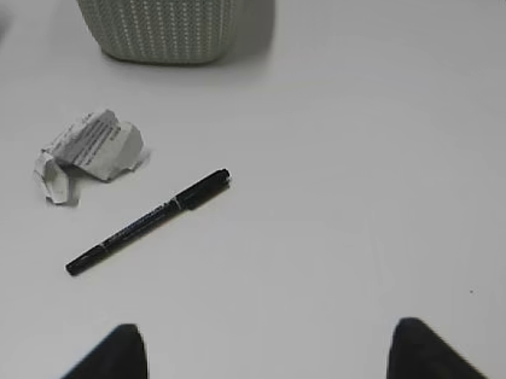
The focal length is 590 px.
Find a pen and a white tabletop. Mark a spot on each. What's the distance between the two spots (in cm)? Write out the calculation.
Pen: at (149, 222), depth ≈ 42.2 cm
White tabletop: at (396, 194), depth ≈ 45.9 cm
Difference in the image plane ≈ 18.5 cm
Depth difference = 45.9 − 42.2 = 3.7 cm
Distance = √(difference in the image plane² + depth difference²) = √(18.5² + 3.7²) = 18.9 cm
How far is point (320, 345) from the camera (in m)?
0.38
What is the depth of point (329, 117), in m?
0.51
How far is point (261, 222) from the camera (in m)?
0.43
